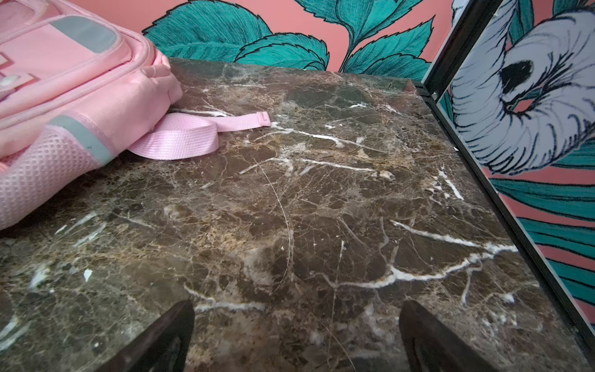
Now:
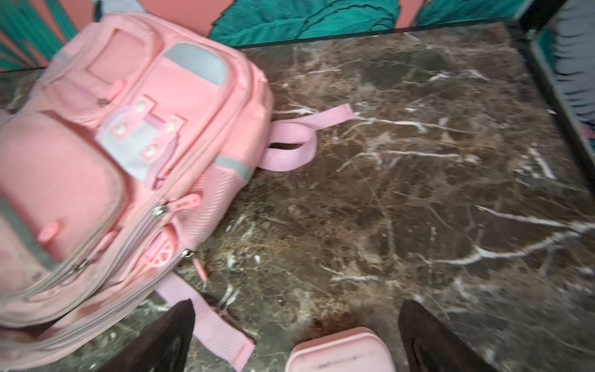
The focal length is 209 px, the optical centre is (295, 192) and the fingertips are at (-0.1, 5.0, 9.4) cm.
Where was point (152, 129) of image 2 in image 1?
out of view
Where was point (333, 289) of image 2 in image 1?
[193, 323]
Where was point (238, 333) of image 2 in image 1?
out of view
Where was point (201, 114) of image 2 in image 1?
[58, 74]
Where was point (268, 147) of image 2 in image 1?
[154, 132]
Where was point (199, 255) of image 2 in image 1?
out of view
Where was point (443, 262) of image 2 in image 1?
[352, 285]
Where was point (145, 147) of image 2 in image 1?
out of view
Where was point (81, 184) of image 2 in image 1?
out of view
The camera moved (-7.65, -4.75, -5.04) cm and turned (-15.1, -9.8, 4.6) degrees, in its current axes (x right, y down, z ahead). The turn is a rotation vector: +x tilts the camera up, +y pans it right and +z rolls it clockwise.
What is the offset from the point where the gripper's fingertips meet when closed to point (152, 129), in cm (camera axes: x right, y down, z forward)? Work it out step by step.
In image 1: out of view, so can't triangulate
Estimated depth ≈ 24.0 cm
Right of the camera ≈ -16.4 cm
Down from the camera ≈ -6.9 cm
From the fingertips = (right, down, depth) - fingertips = (-16.4, -6.9, 24.0) - (-0.1, 5.0, 9.4) = (-16.3, -11.9, 14.6) cm
Would the fingertips close on that exact spot? no
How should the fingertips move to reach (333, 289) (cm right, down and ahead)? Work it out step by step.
In image 1: (193, 323)
Lens distortion: small
Without the rotation = (193, 323) rotated by (15.1, 9.8, -4.6) degrees = (250, 256)
Parallax in x = 250 - 333 = -83 px
Pixels from centre = 250 - 295 = -45 px
Depth = (focal length * move right - pixels from centre * move ahead) / parallax = (209 * (-7.65) - (-45) * (-5.04)) / (-83) = (-1598.85 - 226.8) / (-83) = -1825.65 / (-83) = 22.0 cm
Right of the camera ≈ 4.0 cm
Down from the camera ≈ 9.5 cm
From the fingertips = (right, down, depth) - fingertips = (4.0, 9.5, 22.0) - (-0.1, 5.0, 9.4) = (4.1, 4.5, 12.6) cm
Would the fingertips close on that exact spot? no
